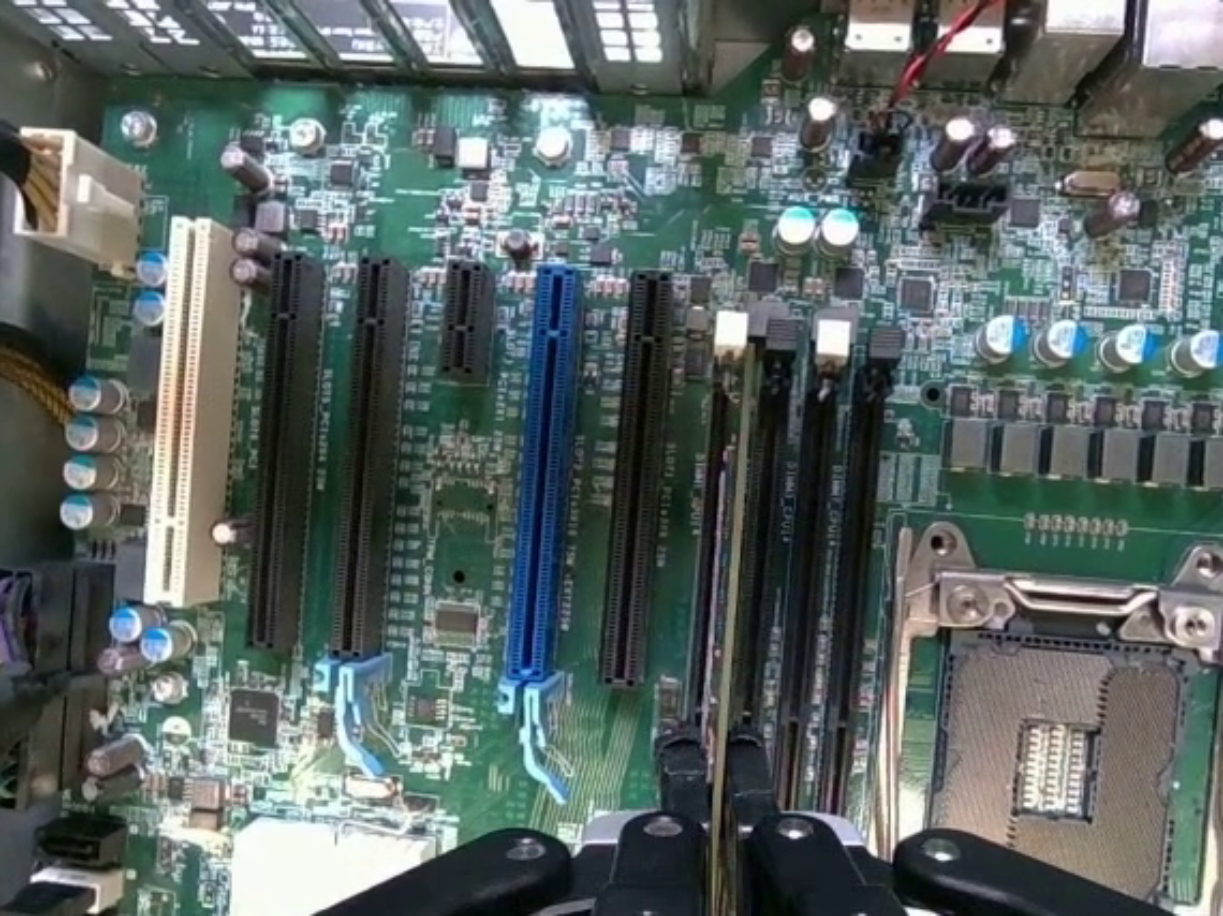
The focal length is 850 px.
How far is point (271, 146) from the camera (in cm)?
19.8
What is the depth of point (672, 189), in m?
0.19
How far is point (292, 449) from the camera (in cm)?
19.3
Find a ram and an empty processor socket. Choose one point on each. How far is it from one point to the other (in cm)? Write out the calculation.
Ram: at (726, 558), depth: about 18.9 cm
Empty processor socket: at (1052, 741), depth: about 18.3 cm
Offset across the image: about 8.1 cm
Depth offset = 18.9 - 18.3 = 0.6 cm
Distance = sqrt(offset across the image^2 + depth offset^2) = sqrt(8.1^2 + 0.6^2) = 8.1 cm
